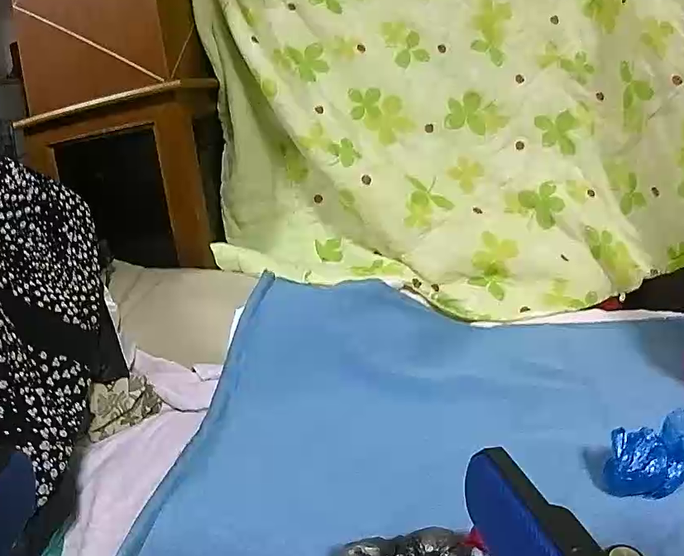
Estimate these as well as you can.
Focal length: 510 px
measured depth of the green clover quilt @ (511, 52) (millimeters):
971
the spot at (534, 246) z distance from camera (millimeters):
954
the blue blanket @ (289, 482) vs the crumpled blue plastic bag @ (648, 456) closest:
crumpled blue plastic bag
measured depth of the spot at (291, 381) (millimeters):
688
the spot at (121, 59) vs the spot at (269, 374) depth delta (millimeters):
201
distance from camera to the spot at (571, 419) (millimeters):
576
